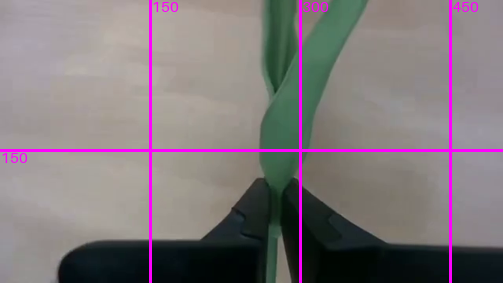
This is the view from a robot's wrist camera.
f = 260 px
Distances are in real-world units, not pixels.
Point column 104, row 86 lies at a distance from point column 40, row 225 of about 4.1 in.
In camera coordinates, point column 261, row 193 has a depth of 3.4 in.
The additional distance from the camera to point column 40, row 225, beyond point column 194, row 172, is 0.9 in.
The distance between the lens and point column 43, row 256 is 6.5 in.
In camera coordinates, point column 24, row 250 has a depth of 6.6 in.
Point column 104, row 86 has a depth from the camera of 6.0 in.
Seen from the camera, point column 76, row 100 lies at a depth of 6.1 in.
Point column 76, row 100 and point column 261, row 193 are 5.5 in apart.
